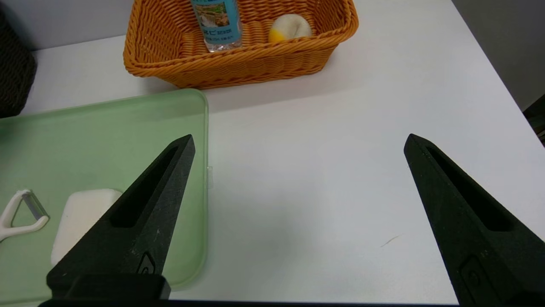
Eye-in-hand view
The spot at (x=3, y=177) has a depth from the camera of 0.388 metres.
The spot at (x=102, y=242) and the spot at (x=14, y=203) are 0.417 metres apart.
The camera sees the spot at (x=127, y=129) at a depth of 0.403 metres.
